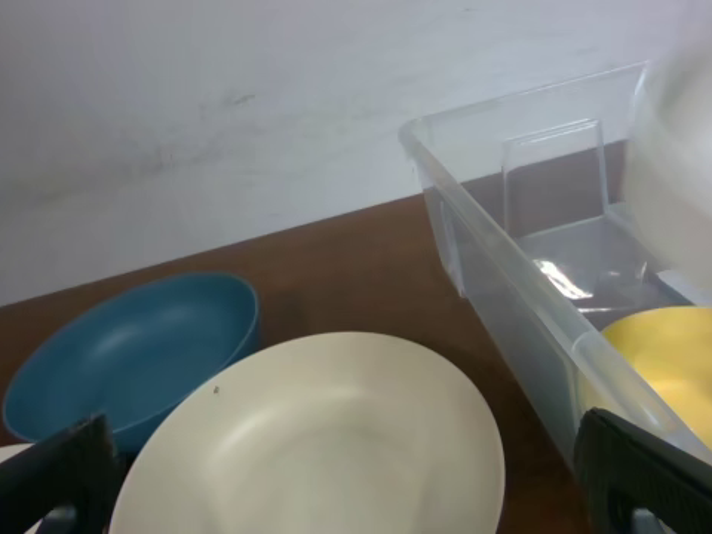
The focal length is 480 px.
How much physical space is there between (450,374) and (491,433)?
0.047 m

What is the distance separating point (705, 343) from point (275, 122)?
0.462 m

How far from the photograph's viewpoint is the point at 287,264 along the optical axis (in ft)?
1.771

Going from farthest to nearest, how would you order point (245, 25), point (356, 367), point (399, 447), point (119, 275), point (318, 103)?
1. point (119, 275)
2. point (318, 103)
3. point (245, 25)
4. point (356, 367)
5. point (399, 447)

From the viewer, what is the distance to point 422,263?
48.2 cm

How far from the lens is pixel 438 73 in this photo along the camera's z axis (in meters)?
0.561

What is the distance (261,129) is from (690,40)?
535mm

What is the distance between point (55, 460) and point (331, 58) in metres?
0.530

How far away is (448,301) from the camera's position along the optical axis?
0.419 meters

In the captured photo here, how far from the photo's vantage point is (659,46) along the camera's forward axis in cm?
58.7

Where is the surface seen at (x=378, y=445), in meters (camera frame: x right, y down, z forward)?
(0.014, 0.112, 0.300)

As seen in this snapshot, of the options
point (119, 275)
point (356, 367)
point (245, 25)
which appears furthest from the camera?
point (119, 275)

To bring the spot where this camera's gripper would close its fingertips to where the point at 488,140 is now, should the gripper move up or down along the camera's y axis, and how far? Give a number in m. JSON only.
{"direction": "up", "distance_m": 0.147}

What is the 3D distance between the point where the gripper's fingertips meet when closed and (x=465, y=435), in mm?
183

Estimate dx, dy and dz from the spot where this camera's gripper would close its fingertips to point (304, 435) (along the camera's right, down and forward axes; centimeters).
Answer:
(-3.2, 7.8, 22.4)

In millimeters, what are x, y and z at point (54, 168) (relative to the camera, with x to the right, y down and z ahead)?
(-345, -113, 544)

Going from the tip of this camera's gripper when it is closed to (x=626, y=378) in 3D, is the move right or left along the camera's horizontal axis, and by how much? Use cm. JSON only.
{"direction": "right", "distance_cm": 8.3}

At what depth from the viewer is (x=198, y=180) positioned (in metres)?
0.575

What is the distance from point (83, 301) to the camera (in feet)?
1.888

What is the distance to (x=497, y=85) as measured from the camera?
0.578 metres

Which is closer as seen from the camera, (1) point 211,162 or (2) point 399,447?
(2) point 399,447

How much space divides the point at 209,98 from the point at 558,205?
388mm

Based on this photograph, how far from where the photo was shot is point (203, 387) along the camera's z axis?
311mm

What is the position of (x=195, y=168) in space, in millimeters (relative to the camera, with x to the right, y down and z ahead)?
(-191, -117, 568)

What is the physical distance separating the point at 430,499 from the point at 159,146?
1.556ft

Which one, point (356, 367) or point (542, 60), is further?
point (542, 60)

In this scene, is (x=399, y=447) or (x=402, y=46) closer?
(x=399, y=447)
